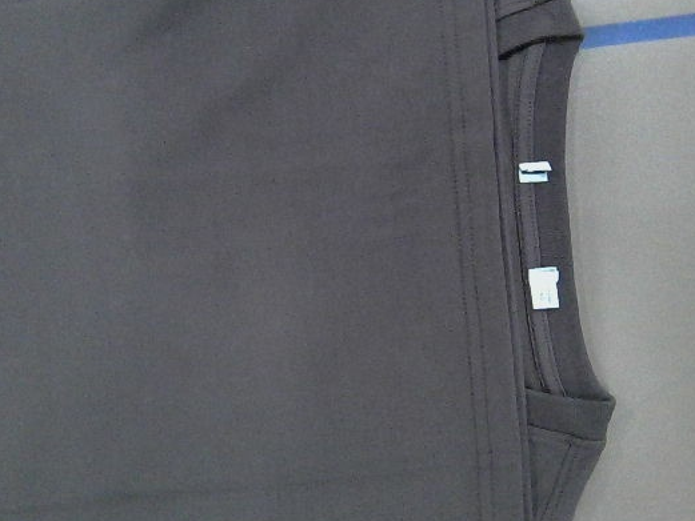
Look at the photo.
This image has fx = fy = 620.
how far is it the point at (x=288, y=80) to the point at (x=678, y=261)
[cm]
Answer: 20.4 cm
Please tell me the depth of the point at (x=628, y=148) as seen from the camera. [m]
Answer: 0.279 m
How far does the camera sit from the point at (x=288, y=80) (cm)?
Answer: 31.1 cm
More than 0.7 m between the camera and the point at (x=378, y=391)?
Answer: no
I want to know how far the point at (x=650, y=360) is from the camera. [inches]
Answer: 11.0 in
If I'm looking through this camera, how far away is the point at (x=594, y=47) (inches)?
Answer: 11.1 in
